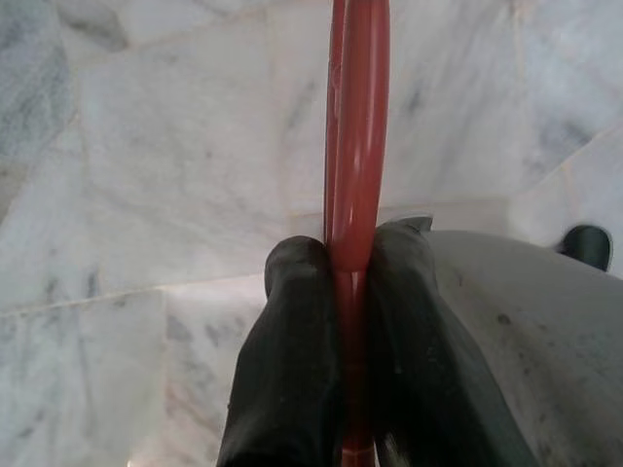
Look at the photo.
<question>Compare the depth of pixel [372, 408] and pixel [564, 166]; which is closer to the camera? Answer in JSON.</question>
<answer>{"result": "pixel [372, 408]"}</answer>
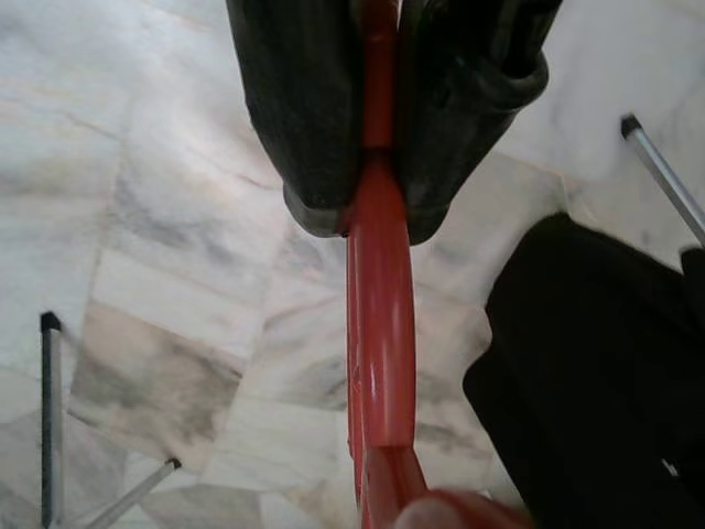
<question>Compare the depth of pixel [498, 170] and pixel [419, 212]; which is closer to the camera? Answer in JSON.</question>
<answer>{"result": "pixel [419, 212]"}</answer>
